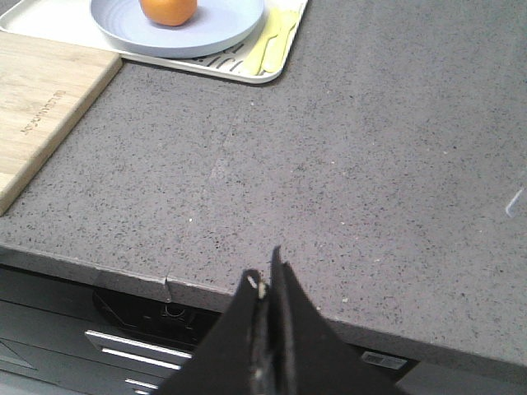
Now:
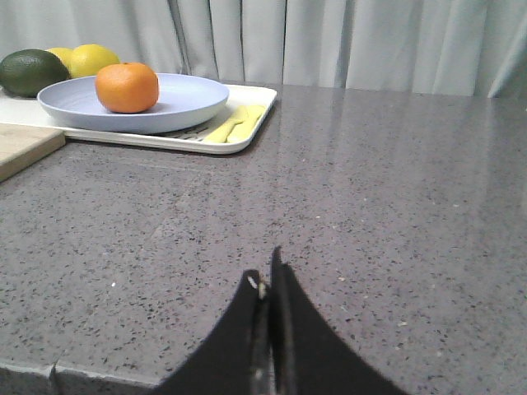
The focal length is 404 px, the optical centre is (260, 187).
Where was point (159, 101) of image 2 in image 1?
[198, 5]
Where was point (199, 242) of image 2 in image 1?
[244, 185]
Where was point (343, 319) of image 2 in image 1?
[339, 255]
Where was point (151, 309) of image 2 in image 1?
[217, 241]
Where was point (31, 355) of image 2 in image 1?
[151, 271]
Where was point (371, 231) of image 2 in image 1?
[371, 178]
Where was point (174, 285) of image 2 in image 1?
[230, 222]
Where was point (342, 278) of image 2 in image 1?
[343, 222]
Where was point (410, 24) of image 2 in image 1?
out of view
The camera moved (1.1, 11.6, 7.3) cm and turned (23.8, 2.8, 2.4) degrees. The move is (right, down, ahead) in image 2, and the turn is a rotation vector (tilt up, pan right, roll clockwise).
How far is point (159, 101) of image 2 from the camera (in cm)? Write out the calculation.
Same point in image 1: (198, 5)
Lens distortion: small
With the camera's turn undone = (198, 5) rotated by (-23.8, -2.8, -2.4) degrees = (180, 186)
Shift in y = 186 - 101 = 85 px
Pixels from centre = 186 - 187 = -1 px
Depth = (focal length * move down - pixels from centre * move ahead) / shift = (404 * 11.6 - (-1) * 7.3) / 85 = (4686.4 - (-7.3)) / 85 = 4693.7 / 85 = 55.2 cm
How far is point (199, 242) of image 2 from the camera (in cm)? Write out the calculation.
Same point in image 1: (244, 185)
Lens distortion: small
With the camera's turn undone = (244, 185) rotated by (-23.8, -2.8, -2.4) degrees = (225, 364)
Shift in y = 364 - 242 = 122 px
Pixels from centre = 364 - 187 = 177 px
Depth = (focal length * move down - pixels from centre * move ahead) / shift = (404 * 11.6 - 177 * 7.3) / 122 = (4686.4 - 1292.1) / 122 = 3394.3 / 122 = 27.8 cm
